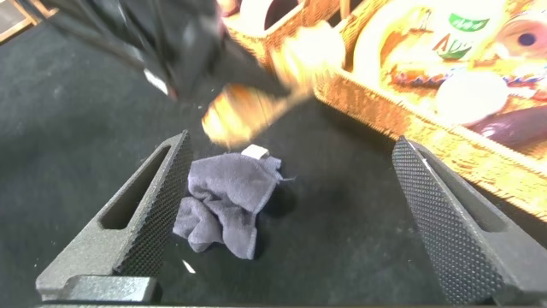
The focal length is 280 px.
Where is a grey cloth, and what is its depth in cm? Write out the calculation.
Position in the image: (234, 180)
Edges: (216, 241), (241, 155)
Apparent size = √((241 − 216)² + (241 − 155)²) = 90 px
Physical size ≈ 9.7 cm
Depth = focal length × physical size ÷ apparent size = 280 × 9.7 ÷ 90 = 30.2 cm
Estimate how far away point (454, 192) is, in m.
0.092
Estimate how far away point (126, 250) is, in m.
0.072
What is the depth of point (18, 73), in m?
0.563
